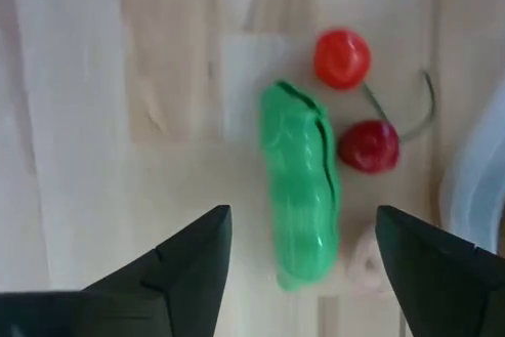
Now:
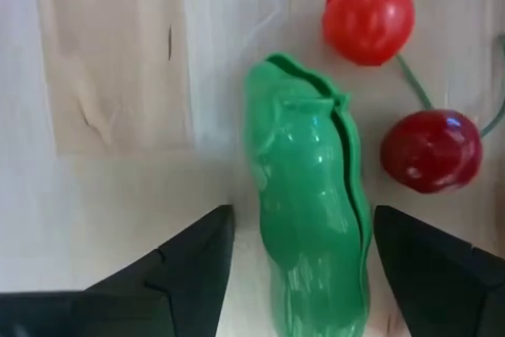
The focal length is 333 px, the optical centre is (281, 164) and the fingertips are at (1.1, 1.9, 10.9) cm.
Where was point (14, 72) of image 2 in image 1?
[105, 87]
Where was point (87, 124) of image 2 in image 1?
[151, 121]
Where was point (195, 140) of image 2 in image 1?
[224, 135]
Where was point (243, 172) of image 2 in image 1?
[257, 156]
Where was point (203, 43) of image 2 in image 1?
[233, 70]
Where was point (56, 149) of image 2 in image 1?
[130, 137]
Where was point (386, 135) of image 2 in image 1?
[342, 135]
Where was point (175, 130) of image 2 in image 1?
[211, 127]
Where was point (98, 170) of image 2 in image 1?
[157, 152]
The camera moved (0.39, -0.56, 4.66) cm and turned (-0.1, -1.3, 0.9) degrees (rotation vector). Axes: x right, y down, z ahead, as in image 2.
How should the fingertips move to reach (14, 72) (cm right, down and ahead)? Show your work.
In image 1: (105, 87)
Lens distortion: small
Corrected for the turn = (105, 87) rotated by (0.1, 1.3, -0.9) degrees = (113, 90)
Disparity in x = 113 - 14 = 99 px
Pixels from centre = 113 - 281 = -168 px
Depth = (focal length · move right - pixels from centre · move ahead) / disparity = (333 · 0.39 - (-168) · 4.66) / 99 = (129.87 - (-782.88)) / 99 = 912.75 / 99 = 9.2 cm
Right of the camera = (x - centre x) · depth / focal length = (14 - 281) · 9.2 / 333 = -7.4 cm
Down from the camera = (y - centre y) · depth / focal length = (72 - 164) · 9.2 / 333 = -2.5 cm
Offset = (right, down, depth) - fingertips = (-7.4, -2.5, 9.2) - (1.1, 1.9, 10.9) = (-8.5, -4.4, -1.7) cm
Is that point where the fingertips would close? no
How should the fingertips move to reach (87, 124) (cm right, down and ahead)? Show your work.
In image 1: (151, 121)
Lens distortion: small
Corrected for the turn = (151, 121) rotated by (0.1, 1.3, -0.9) degrees = (159, 123)
Disparity in x = 159 - 87 = 72 px
Pixels from centre = 159 - 281 = -122 px
Depth = (focal length · move right - pixels from centre · move ahead) / disparity = (333 · 0.39 - (-122) · 4.66) / 72 = (129.87 - (-568.52)) / 72 = 698.39 / 72 = 9.7 cm
Right of the camera = (x - centre x) · depth / focal length = (87 - 281) · 9.7 / 333 = -5.7 cm
Down from the camera = (y - centre y) · depth / focal length = (124 - 164) · 9.7 / 333 = -1.2 cm
Offset = (right, down, depth) - fingertips = (-5.7, -1.2, 9.7) - (1.1, 1.9, 10.9) = (-6.8, -3.1, -1.2) cm
Is that point where the fingertips would close? no
